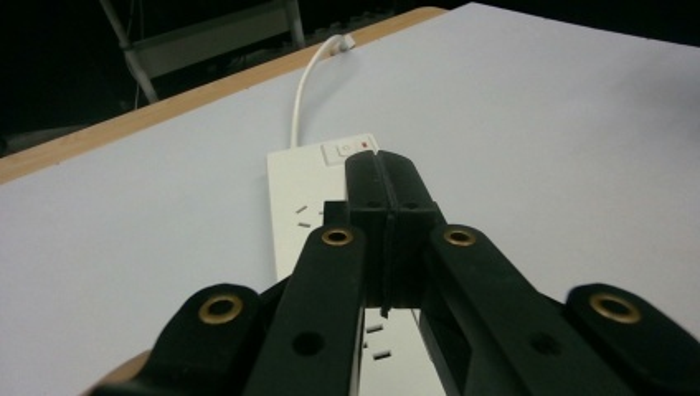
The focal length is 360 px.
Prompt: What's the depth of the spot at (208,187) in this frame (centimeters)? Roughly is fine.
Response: 30 cm

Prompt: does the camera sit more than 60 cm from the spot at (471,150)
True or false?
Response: false

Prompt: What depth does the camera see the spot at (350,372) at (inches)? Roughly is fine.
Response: 2 in

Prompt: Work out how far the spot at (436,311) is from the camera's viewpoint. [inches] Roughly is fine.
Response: 3 in

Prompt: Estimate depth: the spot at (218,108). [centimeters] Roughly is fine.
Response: 40 cm

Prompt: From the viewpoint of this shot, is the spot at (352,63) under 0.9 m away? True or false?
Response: true

